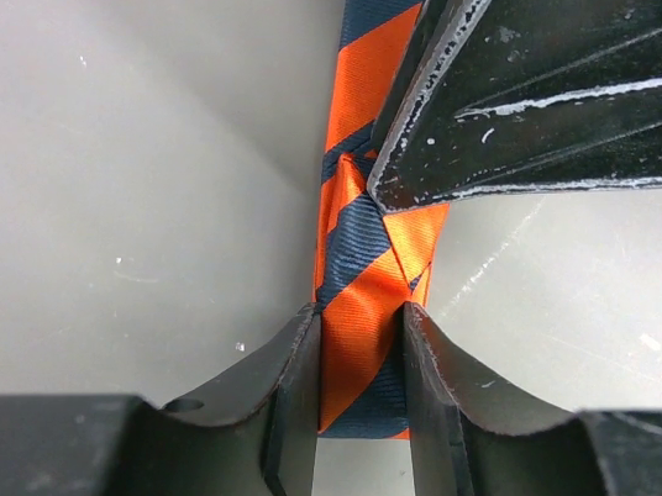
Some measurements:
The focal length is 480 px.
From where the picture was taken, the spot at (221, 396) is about 8.0 cm away.
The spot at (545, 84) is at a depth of 9.5 cm.
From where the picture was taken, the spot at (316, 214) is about 15.7 cm away.
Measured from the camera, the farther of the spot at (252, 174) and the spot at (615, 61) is the spot at (252, 174).
